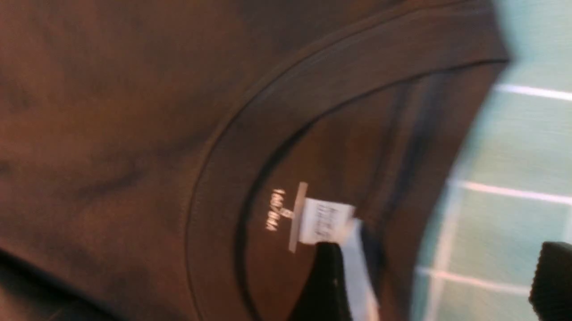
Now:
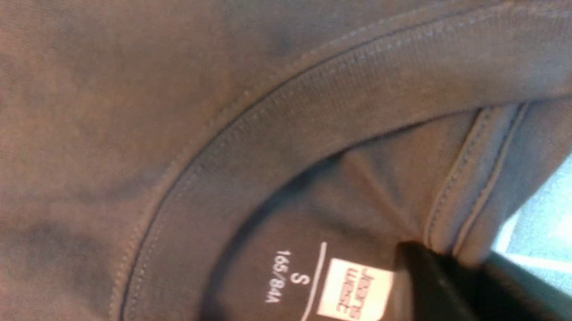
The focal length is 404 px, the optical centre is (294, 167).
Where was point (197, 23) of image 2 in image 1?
[237, 32]
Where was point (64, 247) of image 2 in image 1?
[152, 187]
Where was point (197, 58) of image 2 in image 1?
[237, 55]
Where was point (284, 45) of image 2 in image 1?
[293, 42]
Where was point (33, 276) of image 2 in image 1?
[132, 208]
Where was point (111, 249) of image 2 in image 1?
[183, 187]
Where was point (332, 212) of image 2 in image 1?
[330, 154]
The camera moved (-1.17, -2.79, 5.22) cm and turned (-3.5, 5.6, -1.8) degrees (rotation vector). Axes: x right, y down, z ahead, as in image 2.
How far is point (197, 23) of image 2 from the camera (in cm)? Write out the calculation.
Match in image 1: (237, 32)
Lens distortion: small
With the camera's turn undone = (237, 32) rotated by (3.5, -5.6, 1.8) degrees = (199, -1)
Disparity in y = -1 − 23 = -24 px
Pixels from centre = -1 − 167 = -168 px
Depth = (focal length × move down − pixels from centre × move ahead) ÷ disparity = (404 × (-2.79) − (-168) × 5.22) ÷ (-24) = (-1127.16 − (-876.96)) ÷ (-24) = -250.2 ÷ (-24) = 10.4 cm
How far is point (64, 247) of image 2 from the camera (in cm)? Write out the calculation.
Match in image 1: (152, 187)
Lens distortion: small
With the camera's turn undone = (152, 187) rotated by (3.5, -5.6, 1.8) degrees = (106, 157)
Disparity in y = 157 − 247 = -90 px
Pixels from centre = 157 − 167 = -10 px
Depth = (focal length × move down − pixels from centre × move ahead) ÷ disparity = (404 × (-2.79) − (-10) × 5.22) ÷ (-90) = (-1127.16 − (-52.2)) ÷ (-90) = -1074.96 ÷ (-90) = 11.9 cm
